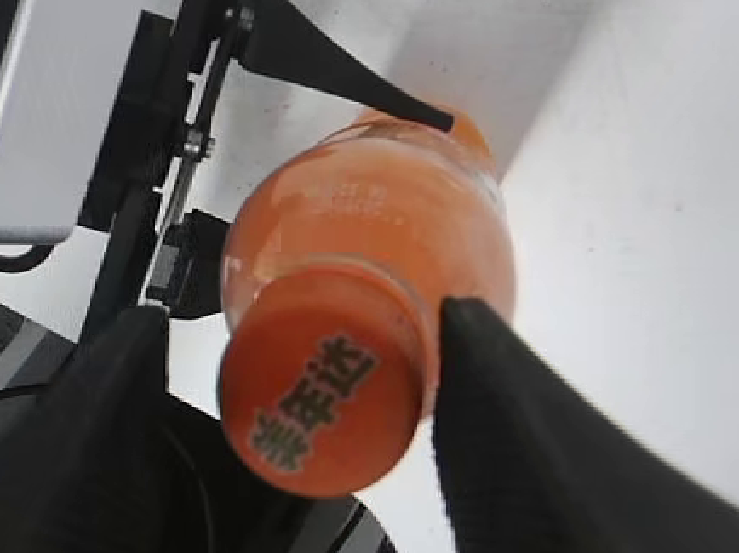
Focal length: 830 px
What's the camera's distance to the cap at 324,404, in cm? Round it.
Depth: 11 cm.

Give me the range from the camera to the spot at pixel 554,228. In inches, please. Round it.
It's about 14 in away.

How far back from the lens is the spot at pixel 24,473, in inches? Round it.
Maybe 3 in.

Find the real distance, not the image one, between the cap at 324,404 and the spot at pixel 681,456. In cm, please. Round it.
Straight line: 29 cm.

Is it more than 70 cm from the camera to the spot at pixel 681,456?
no

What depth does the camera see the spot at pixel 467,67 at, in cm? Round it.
It's about 34 cm away.

